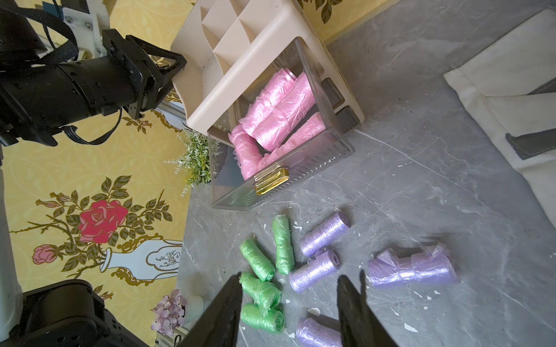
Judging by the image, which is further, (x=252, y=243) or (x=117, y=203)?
(x=117, y=203)

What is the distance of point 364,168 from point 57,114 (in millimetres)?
428

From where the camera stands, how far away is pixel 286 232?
0.415m

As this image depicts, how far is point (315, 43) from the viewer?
241mm

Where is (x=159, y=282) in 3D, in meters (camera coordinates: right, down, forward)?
(-0.450, 0.367, 0.707)

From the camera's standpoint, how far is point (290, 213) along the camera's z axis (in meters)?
0.448

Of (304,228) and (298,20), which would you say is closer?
(298,20)

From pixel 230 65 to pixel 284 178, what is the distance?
170 mm

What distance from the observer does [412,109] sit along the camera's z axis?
1.129 feet

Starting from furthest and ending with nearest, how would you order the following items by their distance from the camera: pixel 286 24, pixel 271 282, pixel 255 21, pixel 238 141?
pixel 271 282, pixel 238 141, pixel 255 21, pixel 286 24

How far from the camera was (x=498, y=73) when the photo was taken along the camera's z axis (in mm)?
279

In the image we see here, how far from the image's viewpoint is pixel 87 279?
0.578 metres

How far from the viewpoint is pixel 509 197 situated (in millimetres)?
248

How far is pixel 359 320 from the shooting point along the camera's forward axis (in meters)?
0.066

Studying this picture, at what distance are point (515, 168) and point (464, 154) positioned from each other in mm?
53

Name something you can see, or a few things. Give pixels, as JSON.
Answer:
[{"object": "drawer", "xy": [315, 168]}]

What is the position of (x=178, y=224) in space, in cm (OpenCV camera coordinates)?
(-41.9, 18.5, 77.7)

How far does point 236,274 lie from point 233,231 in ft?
0.343
